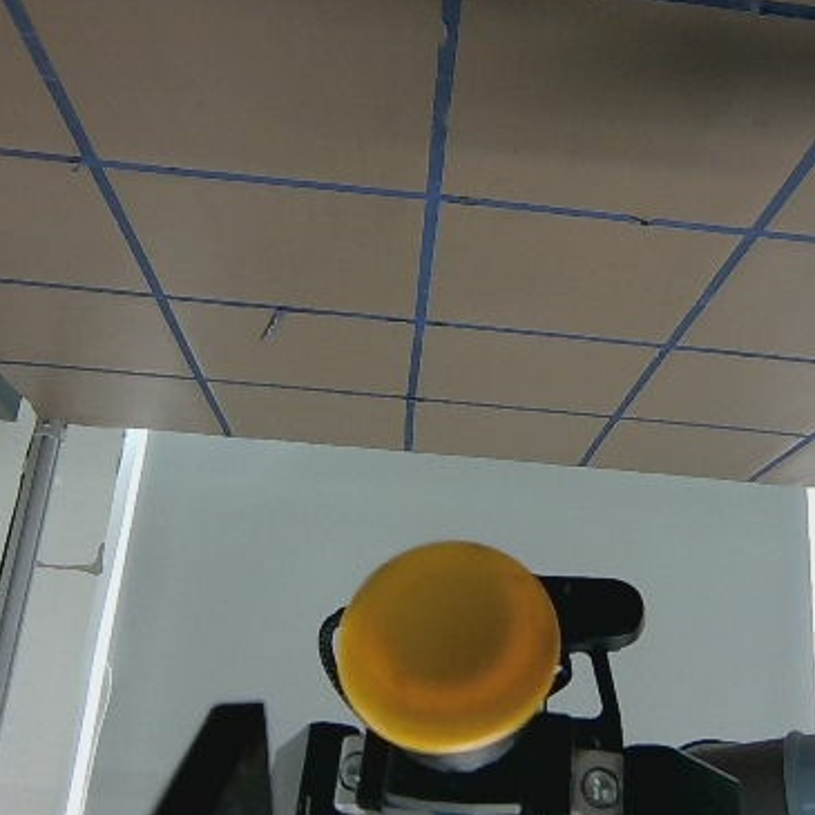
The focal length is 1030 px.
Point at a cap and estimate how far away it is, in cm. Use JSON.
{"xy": [447, 641], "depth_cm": 18.3}
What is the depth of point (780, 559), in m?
2.465
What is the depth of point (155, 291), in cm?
93.2
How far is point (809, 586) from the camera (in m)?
2.451
